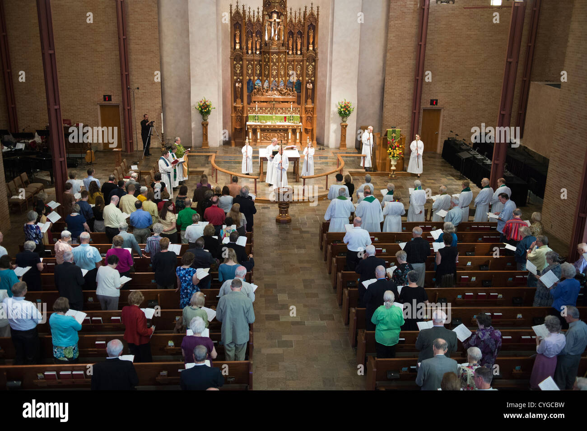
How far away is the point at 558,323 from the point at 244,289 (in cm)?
412

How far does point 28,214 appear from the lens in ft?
30.9

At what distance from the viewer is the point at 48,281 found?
9367 millimetres

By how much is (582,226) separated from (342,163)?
7.70 metres

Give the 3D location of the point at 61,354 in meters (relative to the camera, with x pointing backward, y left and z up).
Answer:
(-7.26, 3.05, -1.83)

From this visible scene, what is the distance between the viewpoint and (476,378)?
19.1 feet

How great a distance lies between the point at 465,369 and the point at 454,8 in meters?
18.1

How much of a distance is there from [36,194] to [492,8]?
17.4 metres

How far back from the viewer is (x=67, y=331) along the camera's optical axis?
708 cm

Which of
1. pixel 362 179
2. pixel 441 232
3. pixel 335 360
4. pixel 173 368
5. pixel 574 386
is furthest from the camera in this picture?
pixel 362 179

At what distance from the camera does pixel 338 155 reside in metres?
19.1

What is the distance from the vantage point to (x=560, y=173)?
47.0ft

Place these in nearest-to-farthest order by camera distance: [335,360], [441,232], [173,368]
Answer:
1. [173,368]
2. [335,360]
3. [441,232]

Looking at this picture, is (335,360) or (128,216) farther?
(128,216)

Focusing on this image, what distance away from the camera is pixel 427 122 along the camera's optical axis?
22.6m

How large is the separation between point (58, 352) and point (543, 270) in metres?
7.28

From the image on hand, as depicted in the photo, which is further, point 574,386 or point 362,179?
point 362,179

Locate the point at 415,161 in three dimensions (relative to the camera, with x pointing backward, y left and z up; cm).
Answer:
(-1920, -423, 187)

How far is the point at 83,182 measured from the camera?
43.5 feet

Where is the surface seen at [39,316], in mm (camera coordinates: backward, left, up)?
(-7359, 3378, -1341)

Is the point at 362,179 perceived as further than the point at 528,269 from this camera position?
Yes

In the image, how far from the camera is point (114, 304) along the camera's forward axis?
846 cm

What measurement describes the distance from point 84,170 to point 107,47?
16.2ft
